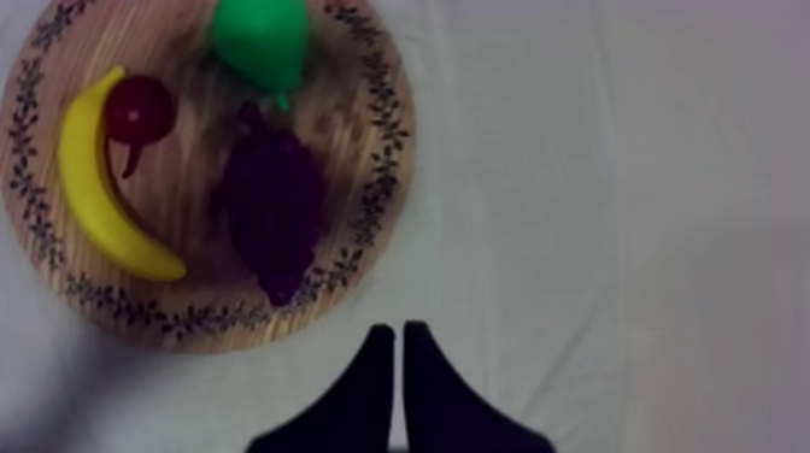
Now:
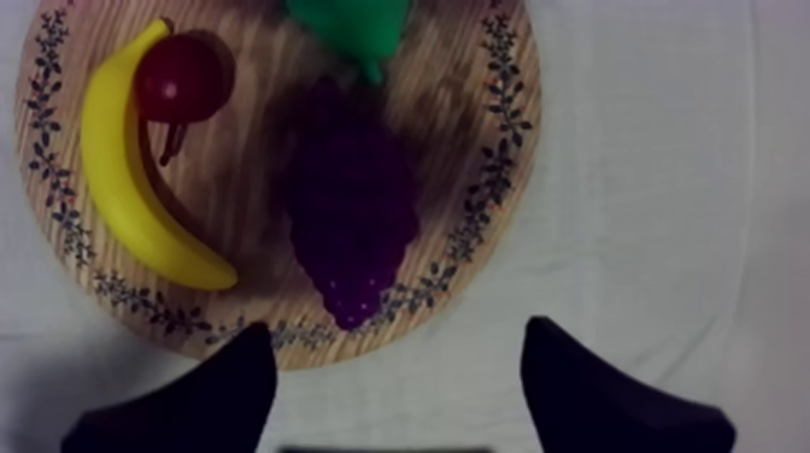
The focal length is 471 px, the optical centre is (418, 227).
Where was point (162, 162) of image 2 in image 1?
[124, 176]
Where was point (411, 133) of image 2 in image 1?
[315, 146]
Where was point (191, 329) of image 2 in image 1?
[149, 319]
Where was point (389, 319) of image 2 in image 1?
[313, 299]
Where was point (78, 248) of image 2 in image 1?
[51, 255]
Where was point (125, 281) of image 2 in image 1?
[92, 280]
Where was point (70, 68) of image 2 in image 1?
[45, 104]
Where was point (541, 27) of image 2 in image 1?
[412, 56]
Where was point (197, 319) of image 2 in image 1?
[153, 310]
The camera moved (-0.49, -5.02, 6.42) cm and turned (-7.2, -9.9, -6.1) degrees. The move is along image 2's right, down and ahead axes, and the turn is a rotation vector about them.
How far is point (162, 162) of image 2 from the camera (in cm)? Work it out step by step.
In image 1: (124, 176)
Lens distortion: too large to triangulate
Depth ~ 21.0 cm
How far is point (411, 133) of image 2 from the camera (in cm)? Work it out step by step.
In image 1: (315, 146)
Lens distortion: small
Without the rotation = (315, 146) rotated by (7.2, 9.9, 6.1) degrees = (408, 79)
Parallax in y = 79 - 133 = -54 px
Pixels from centre = 79 - 227 = -148 px
Depth = (focal length * move down - pixels from centre * move ahead) / parallax = (471 * (-5.02) - (-148) * 6.42) / (-54) = (-2364.42 - (-950.16)) / (-54) = -1414.26 / (-54) = 26.2 cm
